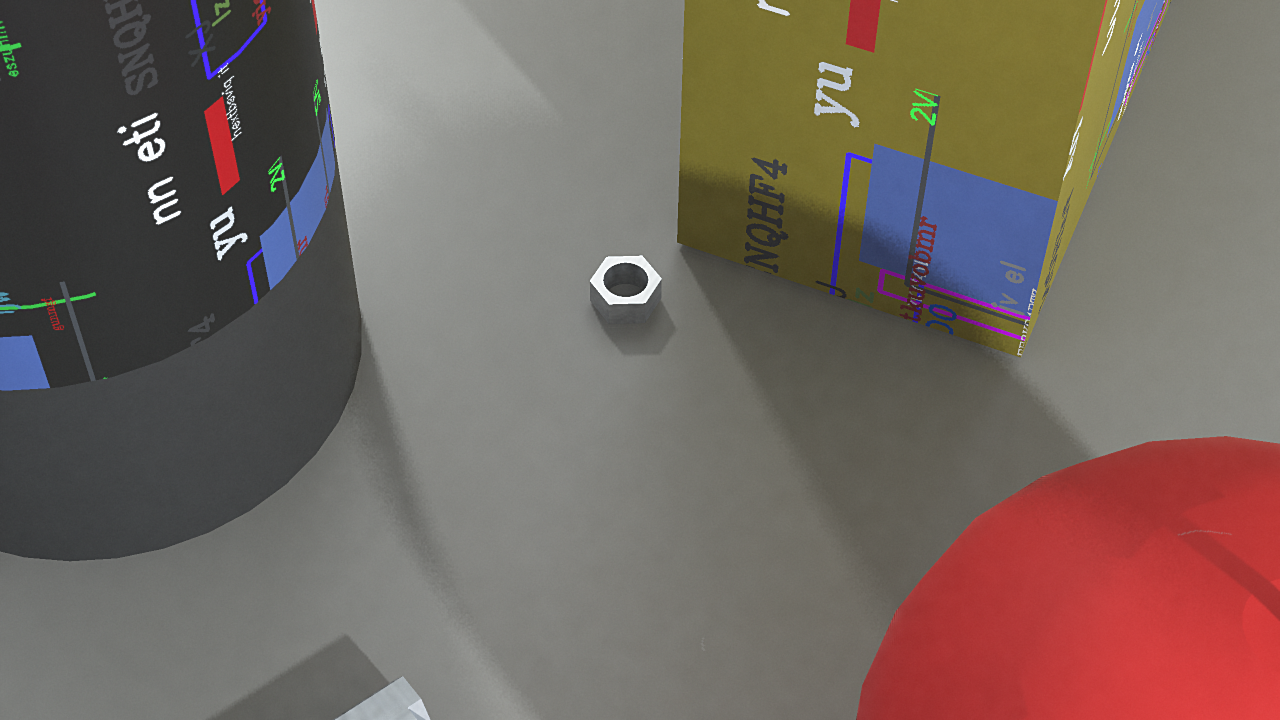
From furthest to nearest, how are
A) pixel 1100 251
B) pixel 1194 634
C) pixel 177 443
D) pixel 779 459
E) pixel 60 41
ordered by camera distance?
pixel 1100 251 → pixel 779 459 → pixel 177 443 → pixel 60 41 → pixel 1194 634

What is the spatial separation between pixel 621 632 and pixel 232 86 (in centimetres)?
9.4

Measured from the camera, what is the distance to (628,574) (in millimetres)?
302

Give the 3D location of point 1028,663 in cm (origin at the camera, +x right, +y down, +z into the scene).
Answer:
(3.9, 3.0, 21.4)

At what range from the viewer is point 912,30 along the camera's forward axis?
28.6 centimetres

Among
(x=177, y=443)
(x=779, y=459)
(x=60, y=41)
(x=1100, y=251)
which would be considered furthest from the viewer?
(x=1100, y=251)

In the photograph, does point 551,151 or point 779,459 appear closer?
point 779,459

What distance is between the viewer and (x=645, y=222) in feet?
1.127

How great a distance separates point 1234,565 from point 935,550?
93mm

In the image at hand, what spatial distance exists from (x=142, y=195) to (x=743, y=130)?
97 mm

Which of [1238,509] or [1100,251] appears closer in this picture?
[1238,509]

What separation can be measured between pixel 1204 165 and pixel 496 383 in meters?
0.124

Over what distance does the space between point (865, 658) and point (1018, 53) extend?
0.085 m

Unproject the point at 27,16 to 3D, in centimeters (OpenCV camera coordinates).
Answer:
(-6.5, -3.6, 22.6)

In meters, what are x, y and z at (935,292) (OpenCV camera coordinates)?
(0.045, -0.010, 0.323)

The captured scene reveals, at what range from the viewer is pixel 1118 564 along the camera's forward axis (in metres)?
0.217

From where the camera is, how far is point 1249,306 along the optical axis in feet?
1.094

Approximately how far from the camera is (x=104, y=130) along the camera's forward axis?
0.794 feet

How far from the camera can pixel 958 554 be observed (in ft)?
0.774

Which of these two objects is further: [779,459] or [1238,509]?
[779,459]

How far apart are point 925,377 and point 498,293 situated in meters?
0.067

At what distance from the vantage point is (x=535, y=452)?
315mm

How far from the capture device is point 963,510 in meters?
0.309
